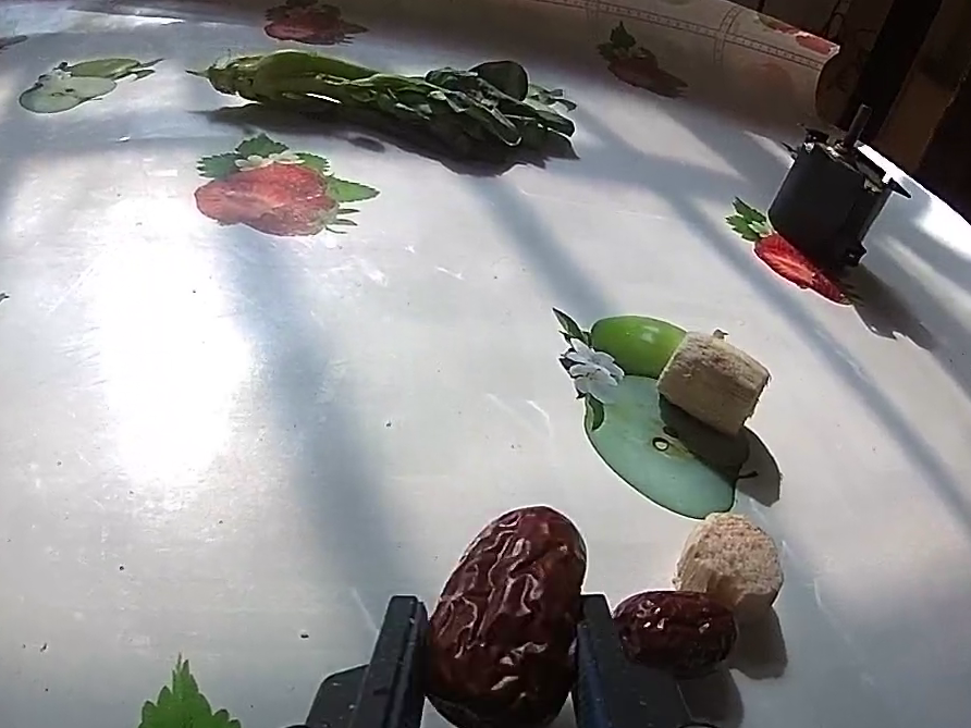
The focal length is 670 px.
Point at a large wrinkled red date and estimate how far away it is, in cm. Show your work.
Position in the image: (503, 617)
Opposite edges: (432, 614), (575, 628)
Apparent span = √((575 − 432)² + (628 − 614)²) = 144 px
True span ≈ 2.5 cm
Depth = focal length × true span ÷ apparent span = 670 × 2.5 ÷ 144 = 11.6 cm
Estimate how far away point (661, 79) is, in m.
0.483
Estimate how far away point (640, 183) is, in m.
0.333
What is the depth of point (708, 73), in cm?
50.5
